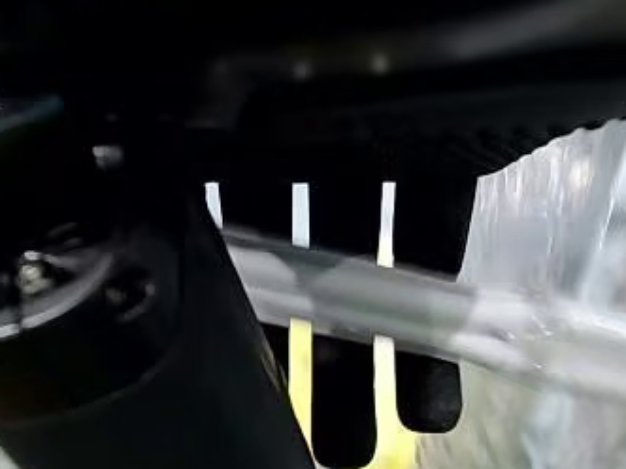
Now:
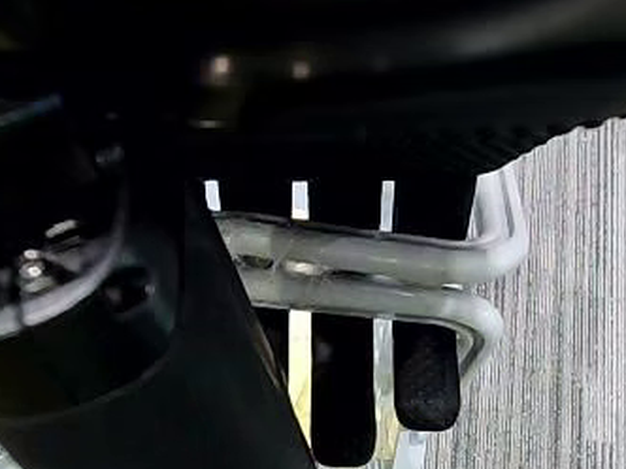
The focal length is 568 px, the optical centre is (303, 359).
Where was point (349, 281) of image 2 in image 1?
moved
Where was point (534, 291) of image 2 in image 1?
hidden
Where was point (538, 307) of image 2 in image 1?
hidden
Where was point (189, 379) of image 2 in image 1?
on the gripper
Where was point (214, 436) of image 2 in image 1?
on the gripper
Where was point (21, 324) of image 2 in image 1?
on the gripper
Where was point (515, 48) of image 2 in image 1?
on the gripper
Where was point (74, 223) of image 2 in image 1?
on the gripper
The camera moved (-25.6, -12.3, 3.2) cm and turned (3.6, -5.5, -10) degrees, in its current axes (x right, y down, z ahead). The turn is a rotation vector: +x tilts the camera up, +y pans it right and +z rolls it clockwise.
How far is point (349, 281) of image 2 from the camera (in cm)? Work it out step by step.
In image 1: it moved, so can't triangulate
Depth by eye: about 10.7 cm
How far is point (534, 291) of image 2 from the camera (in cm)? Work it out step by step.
In image 1: hidden, so can't triangulate
Depth by eye: about 68.0 cm
